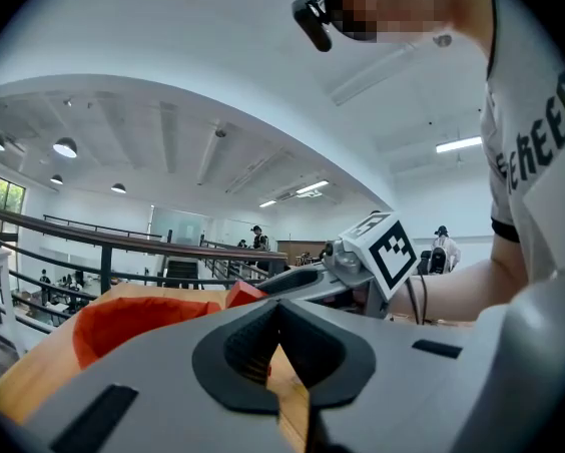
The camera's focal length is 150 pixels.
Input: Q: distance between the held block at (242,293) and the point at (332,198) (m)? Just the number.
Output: 4.93
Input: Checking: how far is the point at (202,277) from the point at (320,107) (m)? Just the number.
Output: 4.84
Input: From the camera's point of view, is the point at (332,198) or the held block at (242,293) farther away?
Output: point at (332,198)
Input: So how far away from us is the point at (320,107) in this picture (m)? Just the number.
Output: 1.79
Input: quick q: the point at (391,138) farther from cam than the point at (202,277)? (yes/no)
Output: No.
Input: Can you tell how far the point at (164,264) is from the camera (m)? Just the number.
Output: 4.03
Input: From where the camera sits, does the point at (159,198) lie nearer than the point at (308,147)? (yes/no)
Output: No.
